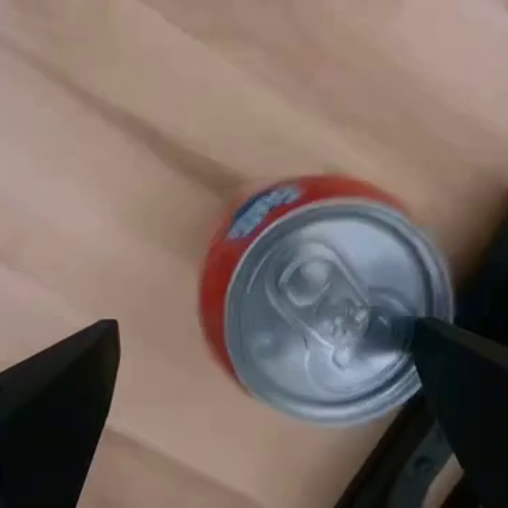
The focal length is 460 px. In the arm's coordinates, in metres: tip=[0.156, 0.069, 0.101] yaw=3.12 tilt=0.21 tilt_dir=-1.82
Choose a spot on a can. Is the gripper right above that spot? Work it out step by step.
Can: at (325, 273)
Going straight down, the gripper lands at: (272, 334)
Gap right in the picture: about 0.013 m
Gap up in the picture: about 0.015 m
Picture right, in the arm's axes = (cos(yaw), sin(yaw)) = (cos(3.12), sin(3.12)) = (-1.000, 0.022)
Picture up, in the arm's axes = (-sin(yaw), cos(yaw)) = (-0.022, -1.000)
Move = gap right * picture right + gap up * picture up = 0.013 * (-1.000, 0.022) + 0.015 * (-0.022, -1.000) = (-0.013, -0.015) m
New position = tip + move = (0.156, 0.069) + (-0.013, -0.015) = (0.143, 0.054) m
Length of the move = sqrt((-0.013)^2 + (-0.015)^2) = 0.01985 m
Lined up (within 0.02 m)? 0.01985 < 0.02, so yes
